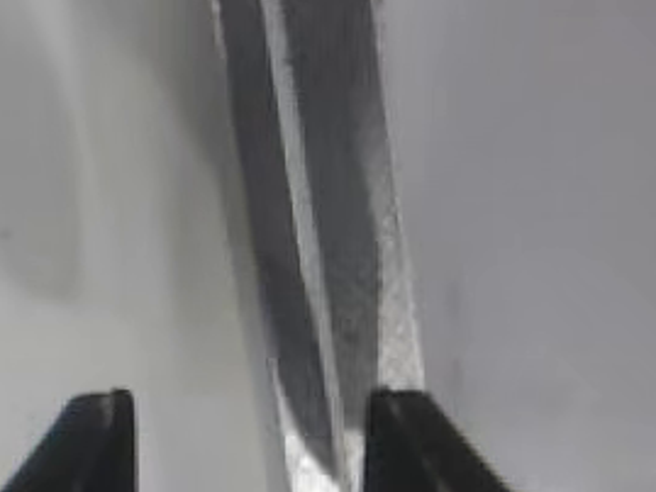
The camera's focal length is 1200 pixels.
- What depth does the camera see the spot at pixel (64, 47) at? Tell me briefly.
- Depth: 0.125 meters.
- Estimate how far the spot at pixel (649, 488) lies from the spot at pixel (545, 62) in the physical scene. Tell me briefly.
- Close to 0.054 meters.
- What's the camera depth reading for the spot at pixel (362, 351)? Tell me briefly.
- Around 0.138 meters.
- Where along the depth axis is the spot at pixel (649, 488), counting from the camera? Tell me briefly.
- Somewhere near 0.148 meters.
- What distance is the spot at pixel (393, 434) from the camera at? Tell me briefly.
- The depth is 0.107 meters.
